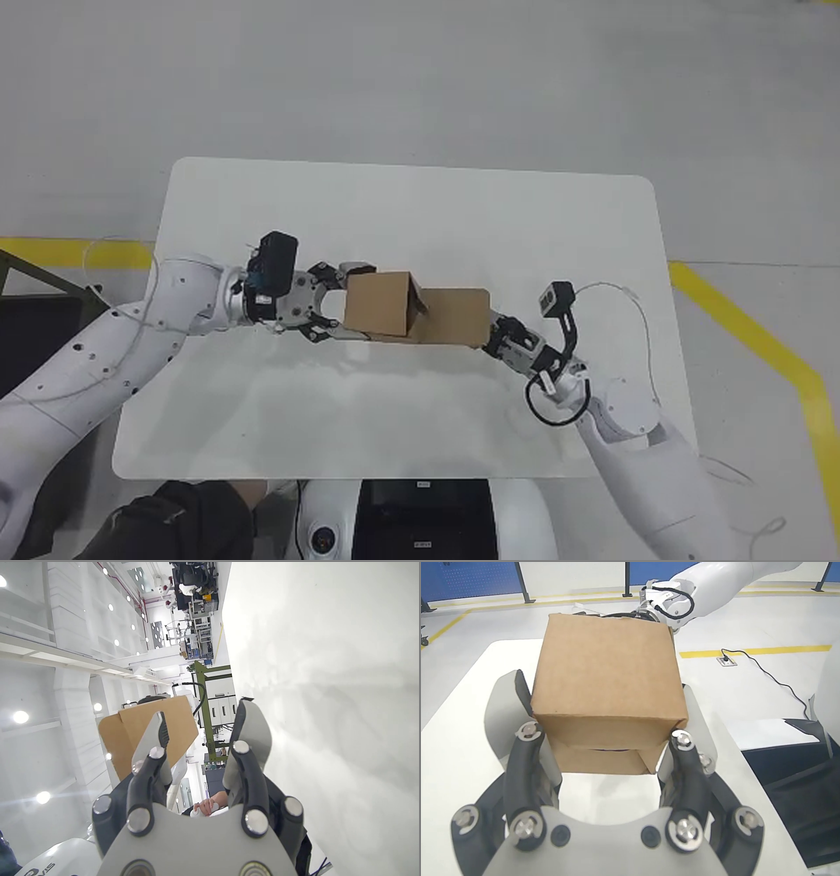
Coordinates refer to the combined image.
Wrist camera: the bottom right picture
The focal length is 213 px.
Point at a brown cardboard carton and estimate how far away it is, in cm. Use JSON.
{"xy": [602, 650], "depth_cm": 11.8}
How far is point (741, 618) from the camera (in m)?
2.30
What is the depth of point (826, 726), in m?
0.36
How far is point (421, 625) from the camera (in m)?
2.39
